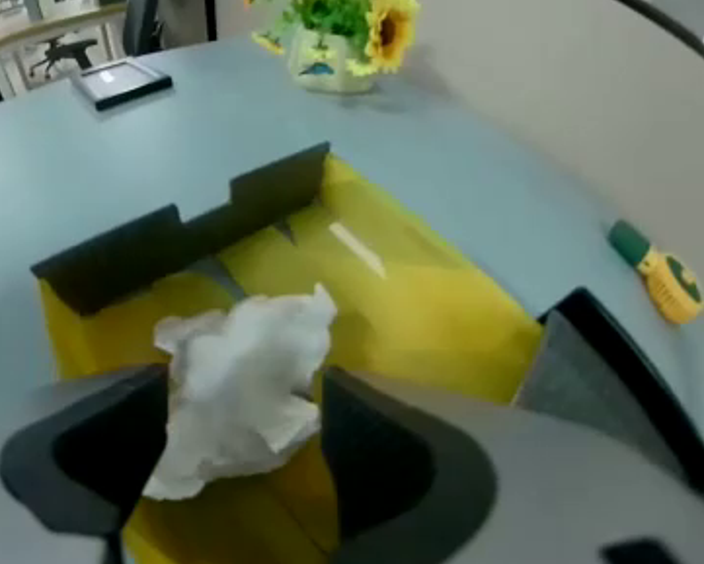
Which one is closer up, the open box at (x=439, y=303) or the point at (x=61, y=75)? Reply in plain English.
=> The open box at (x=439, y=303) is the nearer one.
Which one is closer up, the crumpled white paper at (x=244, y=369) or the point at (x=176, y=250)? Reply in plain English.
=> The crumpled white paper at (x=244, y=369) is the nearer one.
Which one is closer up, the point at (x=20, y=34) or the point at (x=311, y=229)? Reply in plain English.
=> The point at (x=311, y=229) is the nearer one.
Which one is closer up, the point at (x=172, y=449) or the point at (x=141, y=153)? Reply in plain English.
=> The point at (x=172, y=449) is the nearer one.
Please report the distance between the lens and the point at (x=416, y=233). Reply in plain English.
=> About 18.3 centimeters.
Please compute the straight-line distance between the crumpled white paper at (x=244, y=369) and the open box at (x=439, y=303). Reply in plain English.
=> I get 12.2 centimeters.
